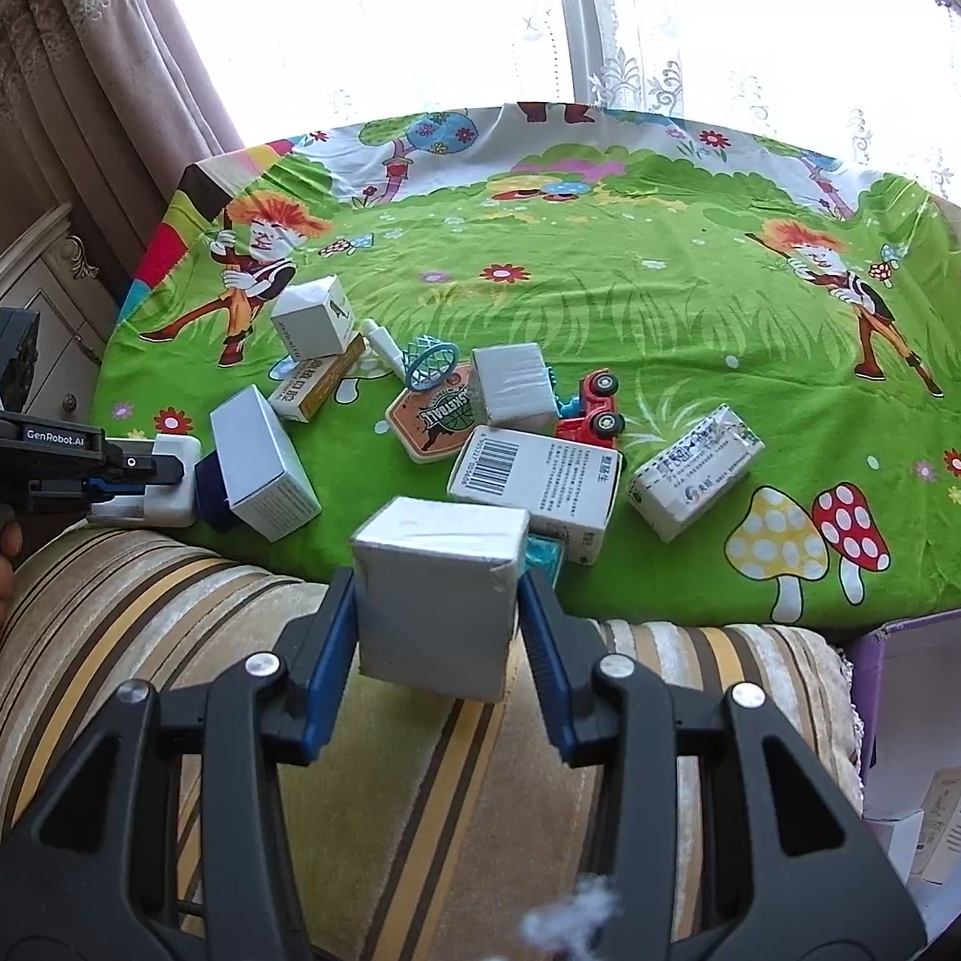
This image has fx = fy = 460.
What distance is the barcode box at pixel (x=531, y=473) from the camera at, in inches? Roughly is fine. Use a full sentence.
The barcode box at pixel (x=531, y=473) sits 7 inches from the camera.

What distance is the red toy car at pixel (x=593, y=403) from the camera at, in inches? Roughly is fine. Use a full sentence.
The red toy car at pixel (x=593, y=403) sits 8 inches from the camera.

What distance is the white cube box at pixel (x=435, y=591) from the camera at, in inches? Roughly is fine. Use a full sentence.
The white cube box at pixel (x=435, y=591) sits 4 inches from the camera.

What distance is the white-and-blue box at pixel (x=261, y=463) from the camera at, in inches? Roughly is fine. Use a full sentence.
The white-and-blue box at pixel (x=261, y=463) sits 9 inches from the camera.

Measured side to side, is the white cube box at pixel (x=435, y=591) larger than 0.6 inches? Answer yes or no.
Yes

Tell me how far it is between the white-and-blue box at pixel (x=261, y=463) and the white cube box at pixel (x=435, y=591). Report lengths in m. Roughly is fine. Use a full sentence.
Between the white-and-blue box at pixel (x=261, y=463) and the white cube box at pixel (x=435, y=591), the distance is 0.15 meters.

